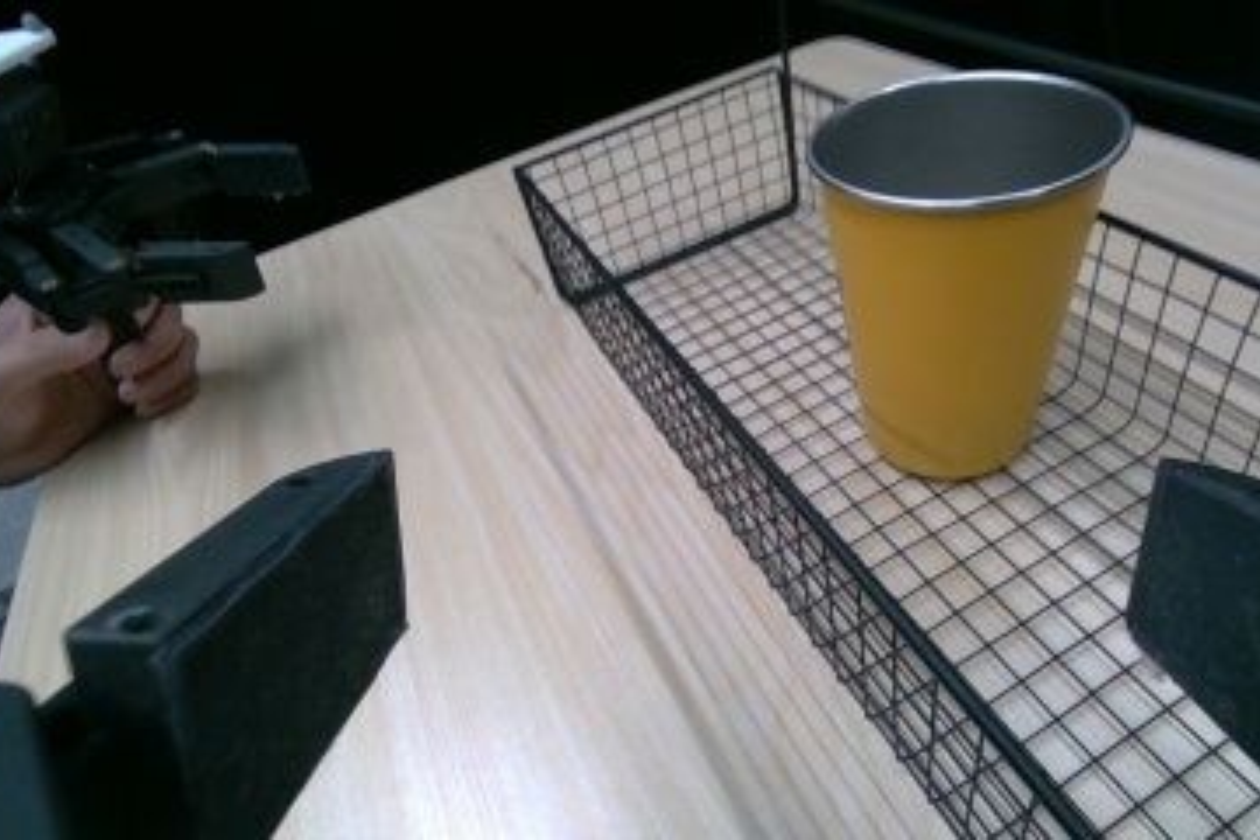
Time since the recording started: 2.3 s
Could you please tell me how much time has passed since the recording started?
2.3 seconds
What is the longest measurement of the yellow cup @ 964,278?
12.3 cm
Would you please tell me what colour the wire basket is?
The wire basket is black.
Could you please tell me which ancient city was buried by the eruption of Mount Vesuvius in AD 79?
The Roman city of Pompeii was buried by that eruption.
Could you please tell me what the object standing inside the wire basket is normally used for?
It is normally used for holding drinks.
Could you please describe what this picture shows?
A yellow metal cup stands in a black wire basket on a light wooden table, with black gripper jaws in the foreground and a hand holding another black gripper device on the left.
